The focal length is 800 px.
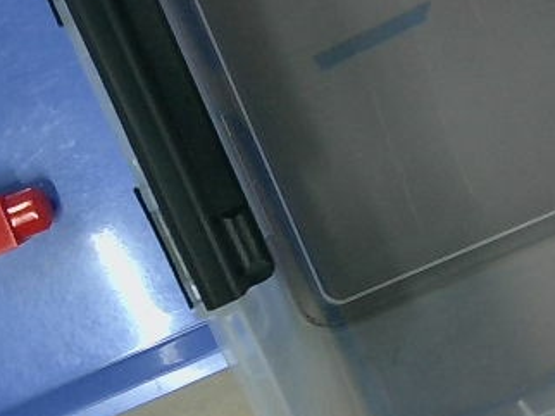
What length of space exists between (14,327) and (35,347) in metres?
0.018

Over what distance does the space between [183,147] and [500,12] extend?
0.250 m

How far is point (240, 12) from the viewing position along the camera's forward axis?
46.1 centimetres

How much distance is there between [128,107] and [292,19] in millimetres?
191

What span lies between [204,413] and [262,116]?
188 millimetres

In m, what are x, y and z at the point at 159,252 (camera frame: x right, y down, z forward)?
(-0.072, 0.027, 0.480)

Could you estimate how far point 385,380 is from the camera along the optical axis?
496 millimetres

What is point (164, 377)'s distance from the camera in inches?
18.50

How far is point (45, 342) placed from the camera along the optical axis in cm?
48.5

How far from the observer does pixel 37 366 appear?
19.18 inches

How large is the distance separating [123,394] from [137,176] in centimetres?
20.4

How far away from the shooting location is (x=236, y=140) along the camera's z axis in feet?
1.547

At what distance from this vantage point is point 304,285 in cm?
48.5

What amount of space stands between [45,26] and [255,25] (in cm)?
12.2

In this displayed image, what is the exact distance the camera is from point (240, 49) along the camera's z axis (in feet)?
1.522

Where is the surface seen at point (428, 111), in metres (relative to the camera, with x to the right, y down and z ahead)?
(0.088, -0.057, 0.474)

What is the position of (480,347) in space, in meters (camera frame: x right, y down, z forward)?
(0.124, 0.086, 0.495)

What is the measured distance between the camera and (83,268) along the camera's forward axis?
1.576 feet
